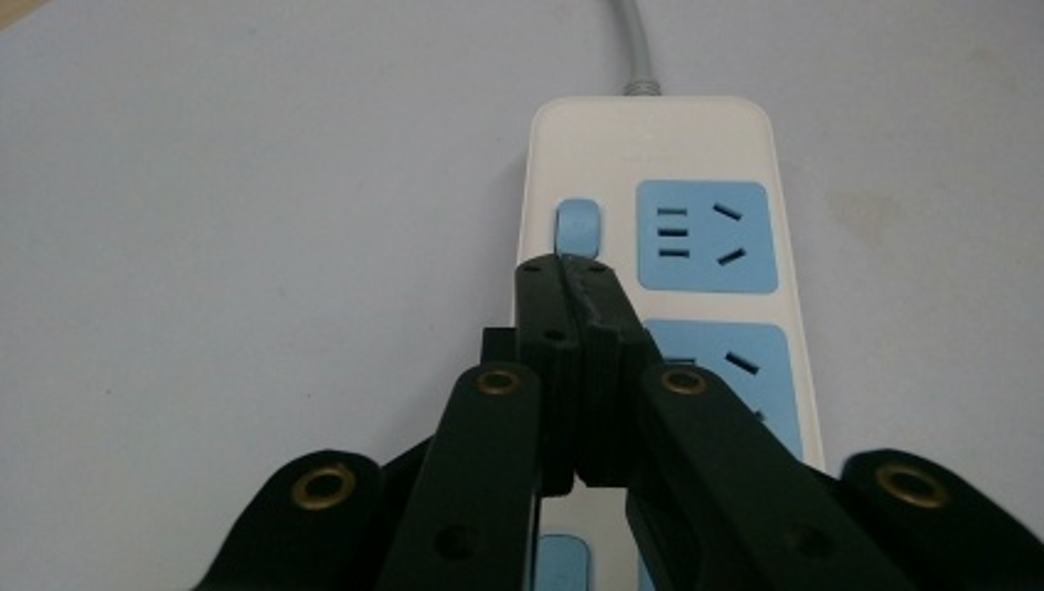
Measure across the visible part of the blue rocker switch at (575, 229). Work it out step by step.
Actual size ≈ 1.2 cm
Edges: (555, 229), (599, 229)
Apparent size = 599 - 555 = 44 px
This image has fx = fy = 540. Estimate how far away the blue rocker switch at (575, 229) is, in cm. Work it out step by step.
Depth = focal length · actual size / apparent size = 540 · 1.2 / 44 = 14.7 cm
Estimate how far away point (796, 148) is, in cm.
18.4
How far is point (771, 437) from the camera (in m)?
0.063
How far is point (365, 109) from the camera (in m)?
0.212
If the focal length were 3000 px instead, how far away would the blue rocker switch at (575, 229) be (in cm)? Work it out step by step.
Depth = focal length · actual size / apparent size = 3000 · 1.2 / 44 = 81.8 cm
